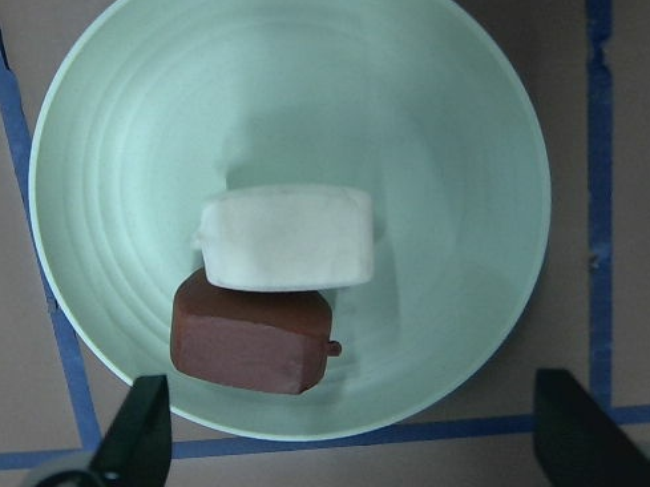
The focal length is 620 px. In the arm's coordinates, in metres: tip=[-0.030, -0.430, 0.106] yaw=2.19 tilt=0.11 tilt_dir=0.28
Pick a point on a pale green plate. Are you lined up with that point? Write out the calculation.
Pale green plate: pixel (265, 61)
Where the gripper would land: (342, 296)
Offset right in the picture ~ -0.029 m
Offset up in the picture ~ 0.081 m
Picture right, in the arm's axes = (cos(yaw), sin(yaw)) = (cos(2.19), sin(2.19)) = (-0.580, 0.814)
Picture up, in the arm's axes = (-sin(yaw), cos(yaw)) = (-0.814, -0.580)
Move = offset right * picture right + offset up * picture up = -0.029 * (-0.580, 0.814) + 0.081 * (-0.814, -0.580) = (-0.049, -0.071) m
Goal = tip + move = (-0.030, -0.430) + (-0.049, -0.071) = (-0.079, -0.501) m
Length of the move = sqrt((-0.049)**2 + (-0.071)**2) = 0.086 m
Lined up (within 0.02 m)? 0.086 >= 0.02, so no
